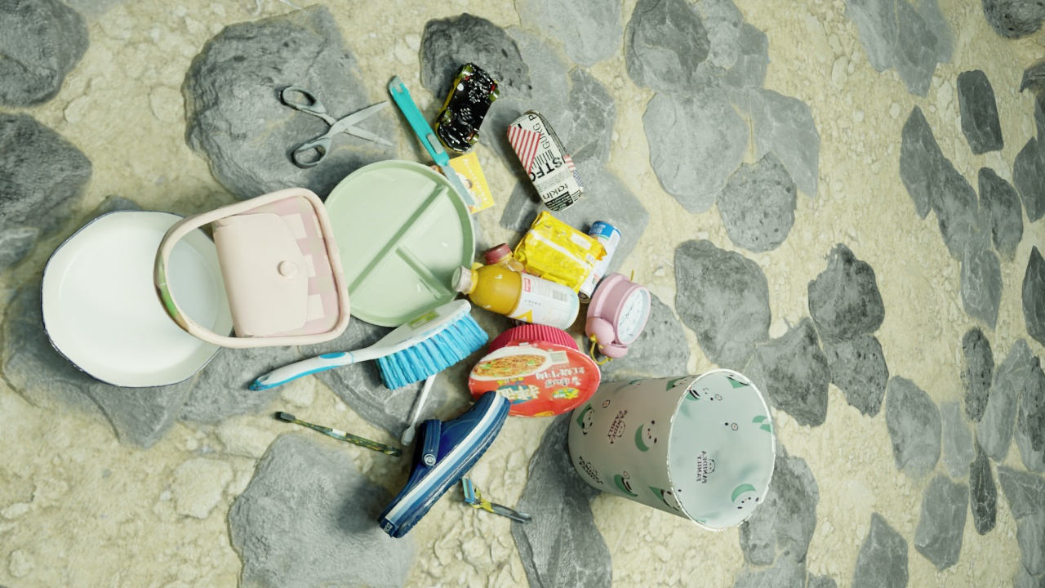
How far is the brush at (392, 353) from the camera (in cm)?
101.3
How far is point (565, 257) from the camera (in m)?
1.168
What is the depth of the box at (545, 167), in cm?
120.4
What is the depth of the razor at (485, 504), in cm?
112.7
